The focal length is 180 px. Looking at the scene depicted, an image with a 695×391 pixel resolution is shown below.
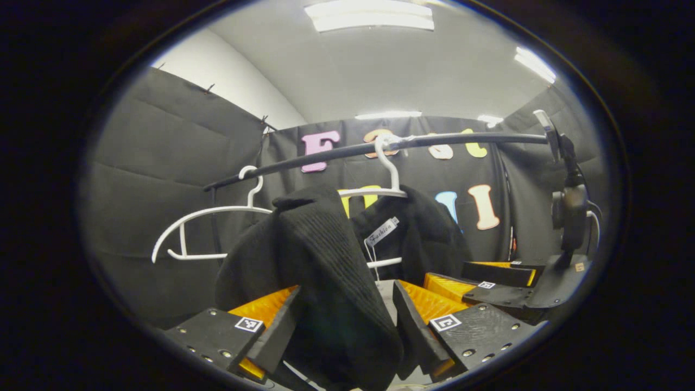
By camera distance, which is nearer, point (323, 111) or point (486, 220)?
point (486, 220)

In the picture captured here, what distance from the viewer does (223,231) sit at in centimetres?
77.5

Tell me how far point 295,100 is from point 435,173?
77.47 inches

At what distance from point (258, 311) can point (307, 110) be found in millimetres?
2550

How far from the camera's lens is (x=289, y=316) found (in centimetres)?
8.2

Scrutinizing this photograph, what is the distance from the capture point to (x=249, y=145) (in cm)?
102.0

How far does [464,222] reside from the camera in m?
0.840

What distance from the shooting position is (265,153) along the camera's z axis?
1118 mm

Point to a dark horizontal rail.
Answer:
(446, 140)

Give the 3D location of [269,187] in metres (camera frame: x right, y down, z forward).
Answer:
(-0.494, -0.083, 1.045)

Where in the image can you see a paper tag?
(381, 231)

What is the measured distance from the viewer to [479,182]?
859 mm

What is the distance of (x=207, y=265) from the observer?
610 mm

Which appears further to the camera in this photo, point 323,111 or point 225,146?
point 323,111

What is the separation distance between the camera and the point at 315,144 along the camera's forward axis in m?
1.066

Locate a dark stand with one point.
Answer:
(567, 206)

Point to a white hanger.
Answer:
[395,193]

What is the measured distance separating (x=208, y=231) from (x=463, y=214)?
141.9cm

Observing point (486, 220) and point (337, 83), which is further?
point (337, 83)

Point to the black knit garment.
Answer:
[326, 256]

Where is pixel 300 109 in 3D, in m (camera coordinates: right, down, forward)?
(-0.633, -1.404, 2.068)

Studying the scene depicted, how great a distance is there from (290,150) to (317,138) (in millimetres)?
205
